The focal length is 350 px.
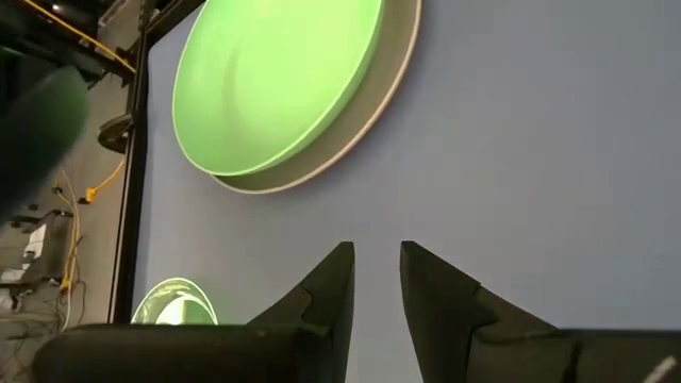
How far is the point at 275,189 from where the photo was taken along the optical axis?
286mm

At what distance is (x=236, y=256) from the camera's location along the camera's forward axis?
31.7cm

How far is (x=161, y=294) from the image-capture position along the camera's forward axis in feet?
1.17

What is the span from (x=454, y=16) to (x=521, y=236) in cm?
16.6

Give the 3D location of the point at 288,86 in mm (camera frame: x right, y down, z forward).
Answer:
(-51, -102, 322)

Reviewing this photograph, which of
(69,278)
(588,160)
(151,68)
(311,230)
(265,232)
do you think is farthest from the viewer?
(69,278)

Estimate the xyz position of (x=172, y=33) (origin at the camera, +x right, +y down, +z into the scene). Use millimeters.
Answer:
(-247, -235, 494)

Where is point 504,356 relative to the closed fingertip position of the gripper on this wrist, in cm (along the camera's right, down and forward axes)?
(1.3, 0.4, -6.0)

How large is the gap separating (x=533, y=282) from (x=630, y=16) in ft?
0.52

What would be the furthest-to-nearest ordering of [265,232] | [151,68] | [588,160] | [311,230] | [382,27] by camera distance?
[151,68]
[265,232]
[311,230]
[382,27]
[588,160]

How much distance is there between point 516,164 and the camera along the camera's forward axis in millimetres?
205

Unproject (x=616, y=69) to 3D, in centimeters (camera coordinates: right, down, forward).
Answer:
(15.1, -7.0, 18.8)

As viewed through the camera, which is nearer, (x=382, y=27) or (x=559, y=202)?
(x=559, y=202)

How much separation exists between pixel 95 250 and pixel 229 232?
2.88 metres

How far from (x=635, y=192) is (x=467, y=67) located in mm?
124

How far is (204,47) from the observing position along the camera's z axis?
0.37 m

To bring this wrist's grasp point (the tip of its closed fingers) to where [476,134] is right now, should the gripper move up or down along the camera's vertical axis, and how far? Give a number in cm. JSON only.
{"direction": "up", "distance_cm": 5.9}

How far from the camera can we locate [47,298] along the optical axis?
2.92 meters

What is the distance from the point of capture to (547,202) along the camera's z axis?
0.627ft

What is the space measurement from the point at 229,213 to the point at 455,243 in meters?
0.22

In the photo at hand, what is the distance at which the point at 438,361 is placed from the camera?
74mm

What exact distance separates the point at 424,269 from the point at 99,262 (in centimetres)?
305.3

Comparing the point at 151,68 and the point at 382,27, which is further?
the point at 151,68

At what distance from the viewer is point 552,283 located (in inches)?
7.13

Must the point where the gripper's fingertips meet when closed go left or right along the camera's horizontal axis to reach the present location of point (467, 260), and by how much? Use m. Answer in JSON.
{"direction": "right", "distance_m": 0.065}

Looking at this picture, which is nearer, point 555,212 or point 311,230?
point 555,212

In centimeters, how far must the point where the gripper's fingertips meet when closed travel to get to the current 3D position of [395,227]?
13.1
